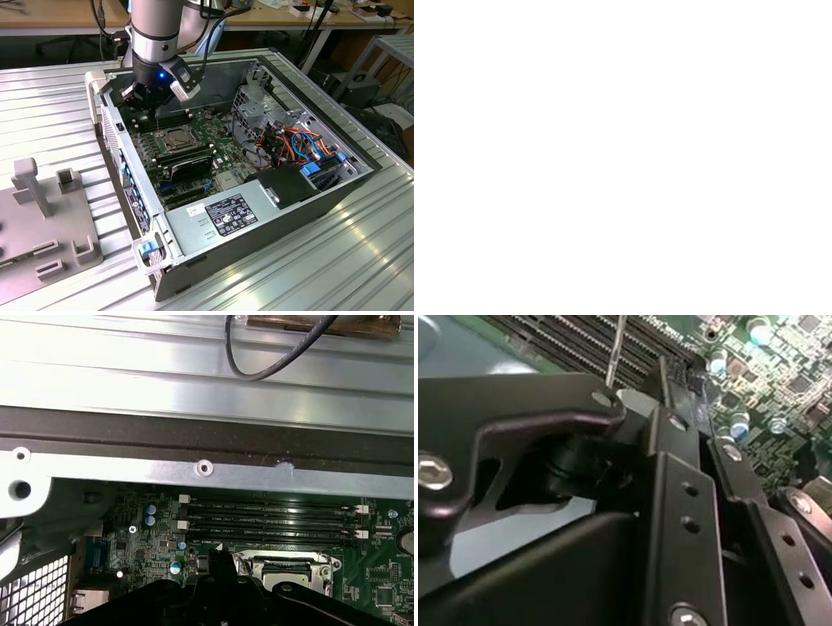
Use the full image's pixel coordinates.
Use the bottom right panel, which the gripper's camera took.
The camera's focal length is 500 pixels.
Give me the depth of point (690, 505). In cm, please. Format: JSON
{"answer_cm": 9.5}
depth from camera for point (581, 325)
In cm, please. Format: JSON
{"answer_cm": 20.5}
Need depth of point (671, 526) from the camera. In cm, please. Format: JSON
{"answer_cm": 8.6}
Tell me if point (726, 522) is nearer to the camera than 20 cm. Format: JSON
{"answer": true}
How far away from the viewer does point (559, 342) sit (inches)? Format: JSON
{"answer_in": 8.3}
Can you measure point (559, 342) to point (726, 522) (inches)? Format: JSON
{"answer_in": 5.1}
